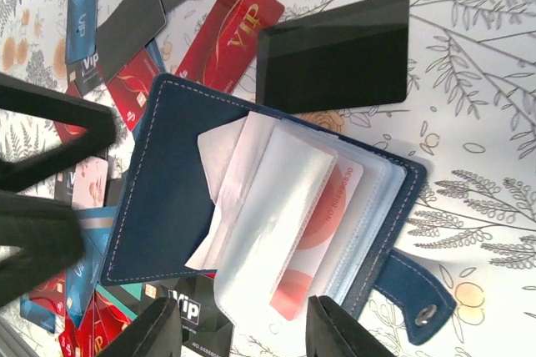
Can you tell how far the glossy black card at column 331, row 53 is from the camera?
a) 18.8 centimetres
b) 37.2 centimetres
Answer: a
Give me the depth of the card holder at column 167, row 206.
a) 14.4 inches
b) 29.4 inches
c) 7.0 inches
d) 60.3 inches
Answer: c
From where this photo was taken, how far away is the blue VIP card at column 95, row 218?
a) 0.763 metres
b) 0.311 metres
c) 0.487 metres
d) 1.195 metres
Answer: b
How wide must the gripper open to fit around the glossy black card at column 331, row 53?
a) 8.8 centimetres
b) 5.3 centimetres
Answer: b
